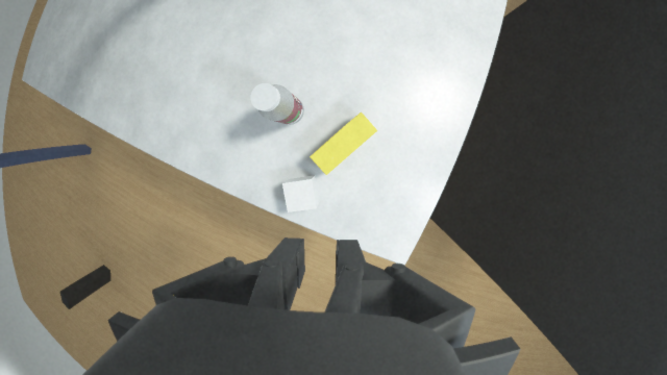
Depth order question: does the block at 343,143 come after the bottle at 283,102 going away from the camera? Answer yes or no.
Yes.
Depth order question: does the spot at pixel 288,22 come after the spot at pixel 79,184 going away from the camera? Answer yes or no.
No.
How far away from the viewer does the spot at pixel 458,34 sit (cm)? Digits only.
35.9
Based on this photo, what's the distance between the block at 343,143 and the bottle at 283,102 (cm)? Digits only.
10.5
the camera and the spot at pixel 312,27 less than 26 cm apart? Answer yes or no.
No.
How far from the spot at pixel 79,184 is the spot at pixel 288,22 (cm)? Digits only.
225.8
Distance of the spot at pixel 386,35 relative to the spot at pixel 211,107 (cm)? Digits only.
31.6
